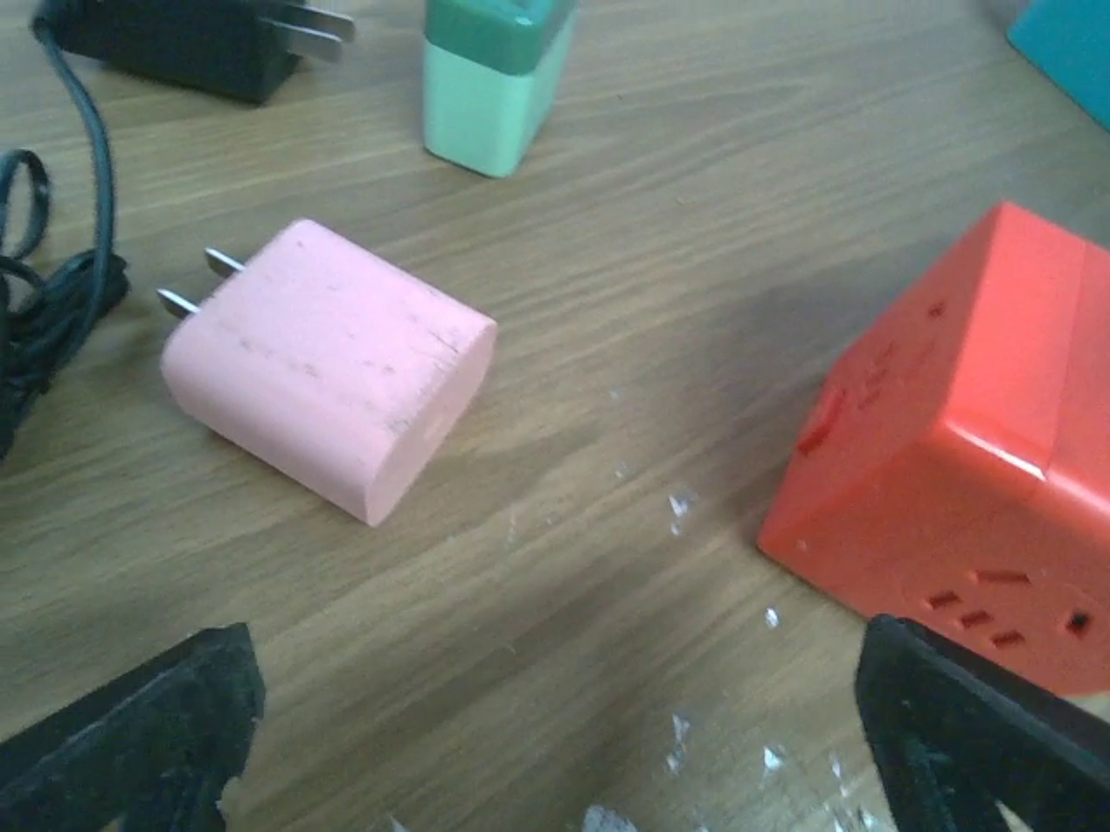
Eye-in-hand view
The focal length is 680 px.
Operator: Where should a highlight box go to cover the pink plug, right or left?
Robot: left
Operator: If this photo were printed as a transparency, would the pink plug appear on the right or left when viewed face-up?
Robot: left
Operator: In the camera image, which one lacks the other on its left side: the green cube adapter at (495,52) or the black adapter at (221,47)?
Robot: the black adapter
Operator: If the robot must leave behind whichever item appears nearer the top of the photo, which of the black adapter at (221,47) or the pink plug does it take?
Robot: the pink plug
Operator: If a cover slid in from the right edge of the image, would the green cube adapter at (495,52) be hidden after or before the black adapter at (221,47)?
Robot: before
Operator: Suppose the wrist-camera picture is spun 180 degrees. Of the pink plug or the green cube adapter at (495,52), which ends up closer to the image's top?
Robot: the pink plug
